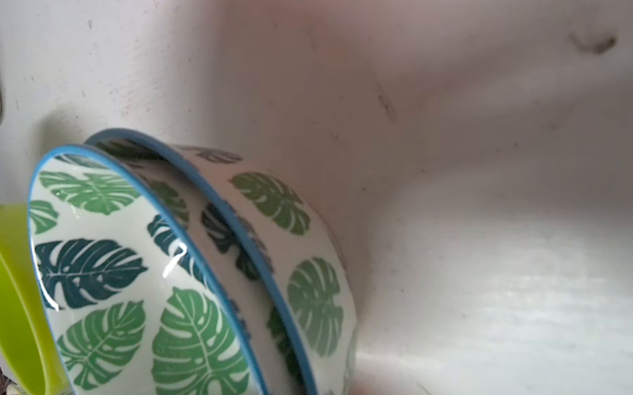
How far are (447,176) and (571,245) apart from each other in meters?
0.033

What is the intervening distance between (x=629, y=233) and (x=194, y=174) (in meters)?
0.096

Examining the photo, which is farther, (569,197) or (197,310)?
(197,310)

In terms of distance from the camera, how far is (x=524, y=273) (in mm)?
124

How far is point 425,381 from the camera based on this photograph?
0.517 feet

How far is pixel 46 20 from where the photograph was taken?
0.823 ft

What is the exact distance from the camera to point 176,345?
0.588 ft

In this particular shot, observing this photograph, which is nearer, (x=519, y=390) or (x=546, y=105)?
(x=546, y=105)

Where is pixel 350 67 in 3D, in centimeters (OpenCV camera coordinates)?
(1.0, -3.5, 13.5)

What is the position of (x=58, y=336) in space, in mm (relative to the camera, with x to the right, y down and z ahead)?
(-94, 47, 172)

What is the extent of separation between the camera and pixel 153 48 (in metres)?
0.195

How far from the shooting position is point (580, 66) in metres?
0.100

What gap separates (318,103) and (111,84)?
5.10 inches

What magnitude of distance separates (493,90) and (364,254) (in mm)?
66

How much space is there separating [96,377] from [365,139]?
126mm

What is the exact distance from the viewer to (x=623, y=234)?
107mm

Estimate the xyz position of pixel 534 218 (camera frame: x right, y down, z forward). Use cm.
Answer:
(5.3, 0.4, 11.8)

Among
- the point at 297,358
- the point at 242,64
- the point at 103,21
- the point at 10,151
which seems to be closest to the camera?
the point at 297,358

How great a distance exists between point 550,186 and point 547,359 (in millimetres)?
45

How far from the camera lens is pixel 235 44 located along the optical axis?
164mm

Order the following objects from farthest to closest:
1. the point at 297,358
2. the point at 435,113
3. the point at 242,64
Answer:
the point at 242,64, the point at 435,113, the point at 297,358

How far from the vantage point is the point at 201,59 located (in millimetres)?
179

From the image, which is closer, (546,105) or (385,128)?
(546,105)
